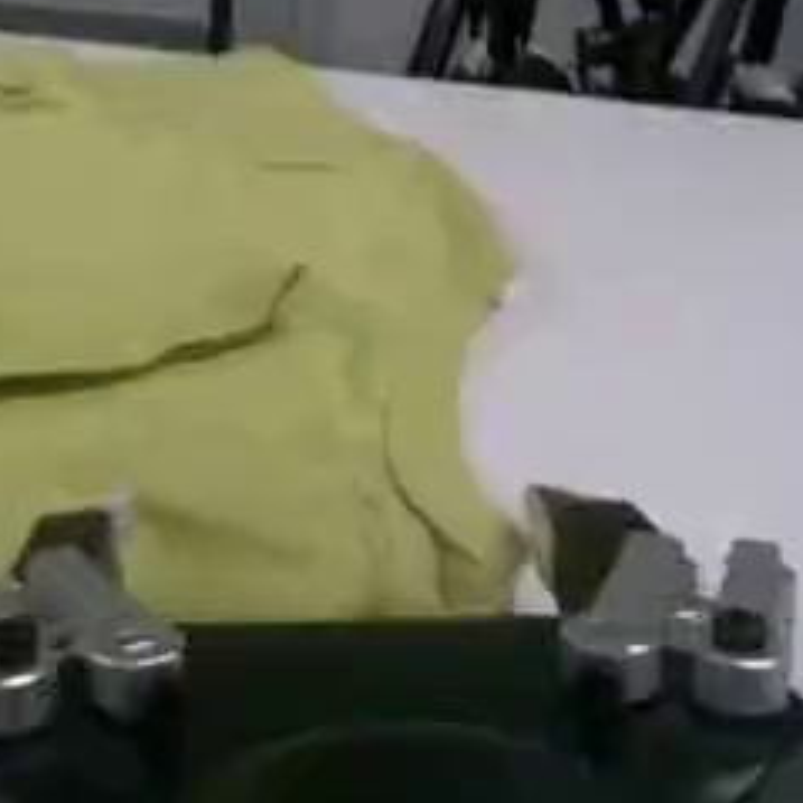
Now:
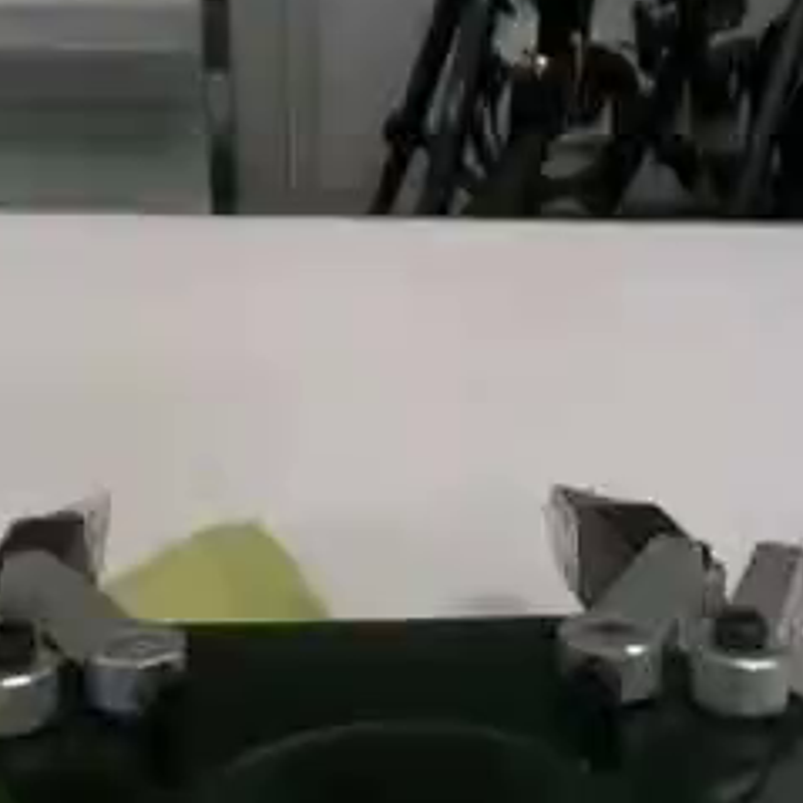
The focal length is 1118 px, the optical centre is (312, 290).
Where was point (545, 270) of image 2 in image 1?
[401, 96]
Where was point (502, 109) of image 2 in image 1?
hidden
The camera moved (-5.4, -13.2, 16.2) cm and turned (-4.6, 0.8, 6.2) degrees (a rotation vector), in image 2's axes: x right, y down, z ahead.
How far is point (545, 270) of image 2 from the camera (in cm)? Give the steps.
Same point in image 1: (401, 96)
Lens distortion: small
Corrected for the turn = (401, 96) rotated by (4.6, -0.8, -6.2) degrees = (360, -5)
Disparity in y = -5 − 270 = -275 px
Pixels from centre = -5 − 290 = -295 px
Depth = (focal length × move down − pixels from centre × move ahead) ÷ disparity = (1118 × (-13.2) − (-295) × 16.2) ÷ (-275) = (-14757.6 − (-4779)) ÷ (-275) = -9978.6 ÷ (-275) = 36.3 cm
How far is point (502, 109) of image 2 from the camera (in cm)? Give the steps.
Same point in image 1: hidden, so can't triangulate
Estimated depth ≈ 90.2 cm
